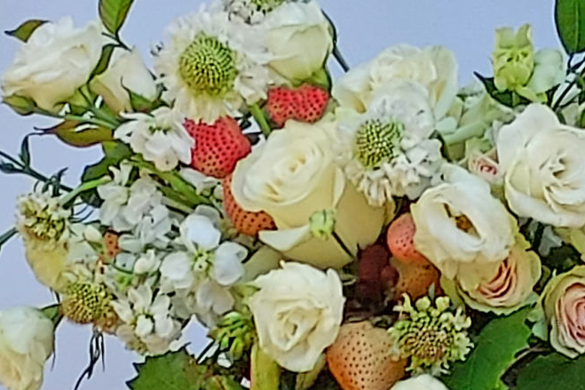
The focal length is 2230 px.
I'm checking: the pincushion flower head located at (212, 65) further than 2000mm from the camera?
no
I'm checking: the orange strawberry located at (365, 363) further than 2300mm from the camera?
no
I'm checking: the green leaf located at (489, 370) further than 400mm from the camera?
yes
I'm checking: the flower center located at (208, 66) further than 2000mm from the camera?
no
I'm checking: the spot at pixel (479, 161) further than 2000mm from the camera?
no
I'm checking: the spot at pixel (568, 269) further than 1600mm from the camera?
no
